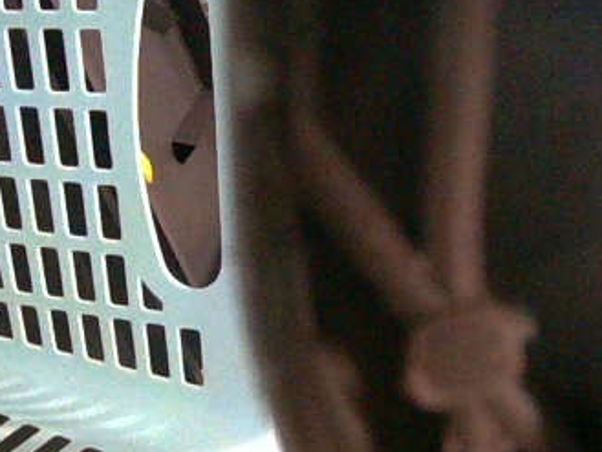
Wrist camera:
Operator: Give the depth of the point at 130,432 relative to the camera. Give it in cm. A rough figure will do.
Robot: 27 cm.
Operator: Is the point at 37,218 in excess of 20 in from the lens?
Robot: No.
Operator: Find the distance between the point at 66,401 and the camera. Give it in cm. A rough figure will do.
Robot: 28 cm.
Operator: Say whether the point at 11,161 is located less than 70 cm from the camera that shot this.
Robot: Yes.
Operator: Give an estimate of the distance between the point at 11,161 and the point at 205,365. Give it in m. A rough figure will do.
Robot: 0.11 m.
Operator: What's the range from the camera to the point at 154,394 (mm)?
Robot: 276 mm.
